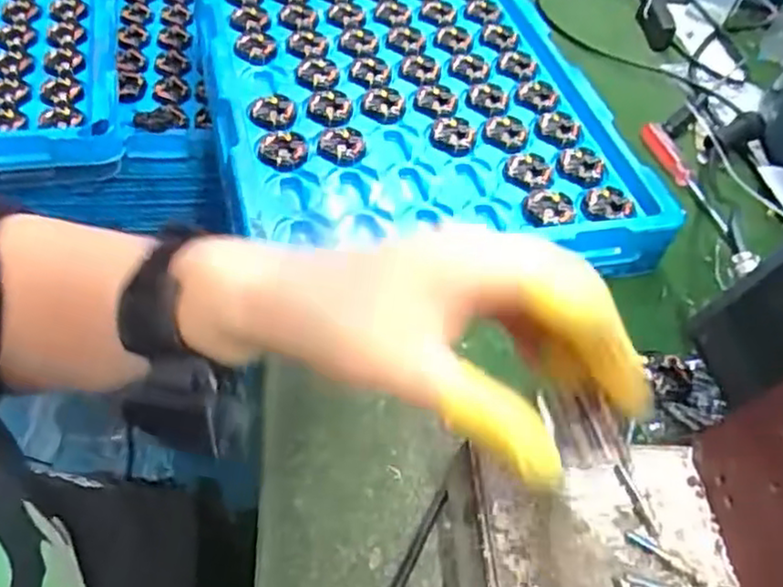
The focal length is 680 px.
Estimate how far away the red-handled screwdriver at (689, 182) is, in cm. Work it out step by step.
Edge pixels: (643, 125), (742, 251)
Real span across the line of sight ~ 11.6 cm
Span in pixels = sqrt((742 - 643)**2 + (251 - 125)**2) = 160 px
Depth = focal length * real span / span in pixels = 680 * 11.6 / 160 = 49.3 cm
